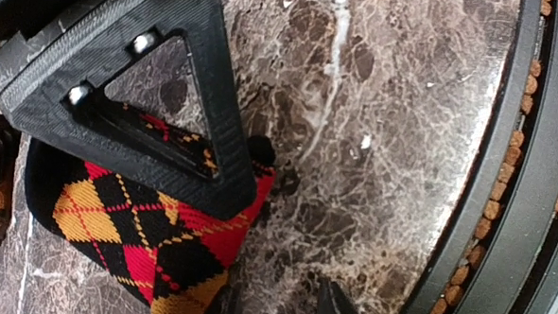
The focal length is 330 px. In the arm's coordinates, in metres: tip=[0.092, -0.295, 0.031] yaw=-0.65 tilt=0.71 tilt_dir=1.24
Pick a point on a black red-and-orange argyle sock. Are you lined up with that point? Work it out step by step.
Black red-and-orange argyle sock: at (171, 253)
Spot straight below the gripper: (296, 277)
Offset right in the picture: about -0.036 m
Offset up in the picture: about 0.011 m
Picture right, in the arm's axes = (cos(yaw), sin(yaw)) = (cos(-0.65), sin(-0.65)) = (0.796, -0.605)
Picture up, in the arm's axes = (-sin(yaw), cos(yaw)) = (0.605, 0.796)
Move = offset right * picture right + offset up * picture up = -0.036 * (0.796, -0.605) + 0.011 * (0.605, 0.796) = (-0.022, 0.031) m
Goal = tip + move = (0.092, -0.295) + (-0.022, 0.031) = (0.070, -0.264) m
Length of the move = sqrt((-0.022)^2 + 0.031^2) = 0.038 m
Lined up (within 0.02 m)? 0.038 >= 0.02, so no
